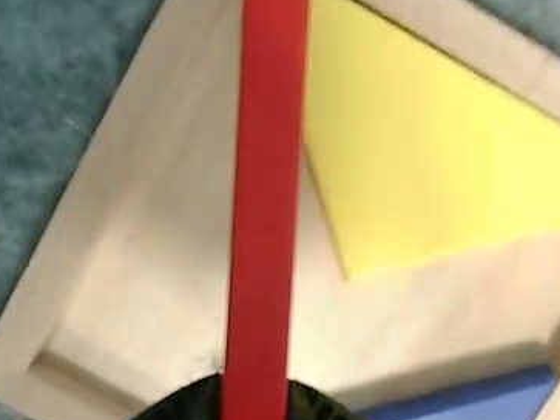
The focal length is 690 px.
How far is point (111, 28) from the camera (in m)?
0.147
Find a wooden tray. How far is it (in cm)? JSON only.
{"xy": [113, 320], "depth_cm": 15.6}
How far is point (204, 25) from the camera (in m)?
0.140
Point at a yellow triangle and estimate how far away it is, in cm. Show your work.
Location: (432, 162)
Edges: (344, 267), (462, 66)
Apparent size = √((462 - 344)² + (267 - 66)²) = 233 px
Physical size ≈ 4.7 cm
Depth = focal length · physical size / apparent size = 690 · 4.7 / 233 = 13.9 cm
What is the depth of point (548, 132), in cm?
14.2
